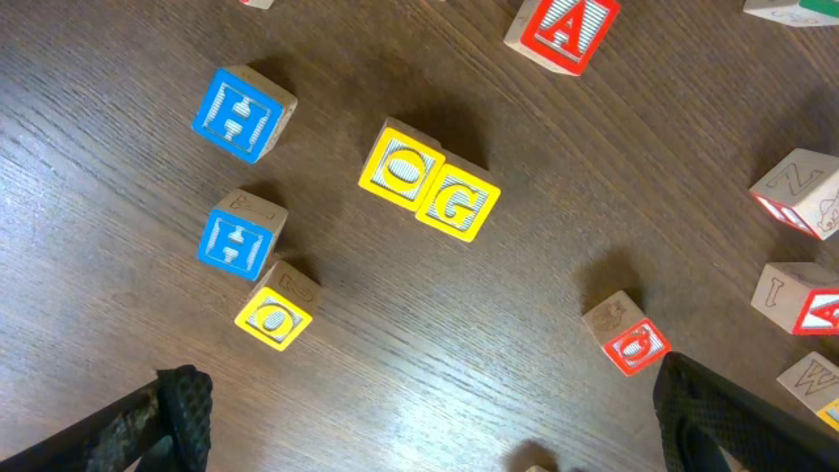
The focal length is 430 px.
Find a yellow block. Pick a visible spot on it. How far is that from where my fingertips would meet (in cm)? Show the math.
Where the fingertips would meet: pixel (415, 387), depth: about 9.5 cm
Yellow block: pixel (462, 198), depth: about 19.9 cm
Ahead = object depth - fingertip depth = 19.9 - 9.5 = 10.4 cm
Right of the fingertips: about 2.1 cm
Down from the fingertips: about -5.2 cm
Straight-line distance = sqrt(ahead^2 + right^2 + down^2) = sqrt(10.4^2 + 2.1^2 + (-5.2)^2) = 11.8 cm
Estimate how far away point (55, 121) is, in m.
0.208
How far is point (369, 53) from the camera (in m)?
0.200
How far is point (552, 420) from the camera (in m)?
0.299
